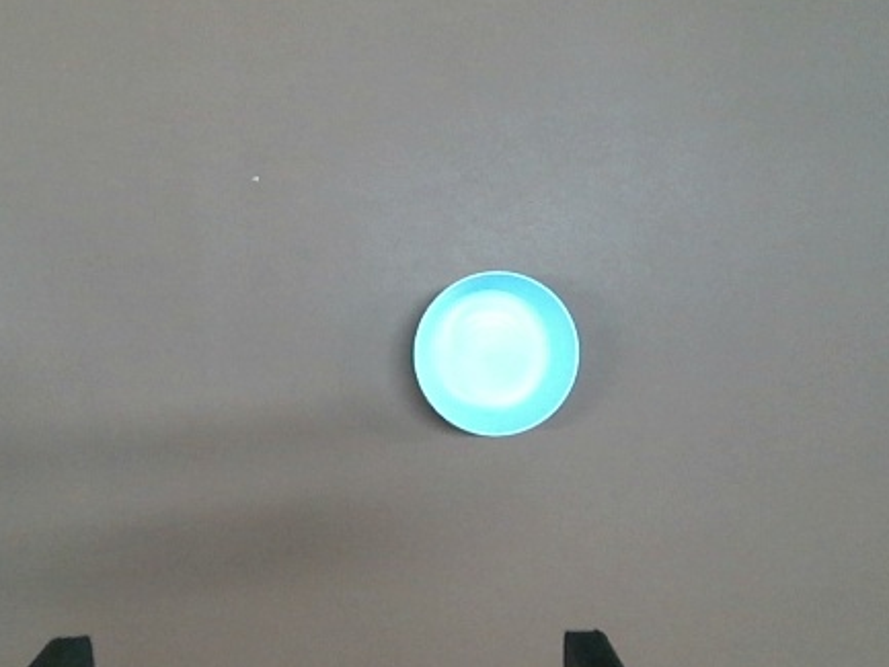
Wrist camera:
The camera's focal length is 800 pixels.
From where this photo was taken, how far away is the blue bowl at (495, 358) in centimeters? A rough figure will do. Write numbers in words.
sixty-two centimetres
Give me the width of the blue bowl at (495, 358), please. Report lengths in centimeters. A rough figure will do. Write numbers in words.
thirteen centimetres
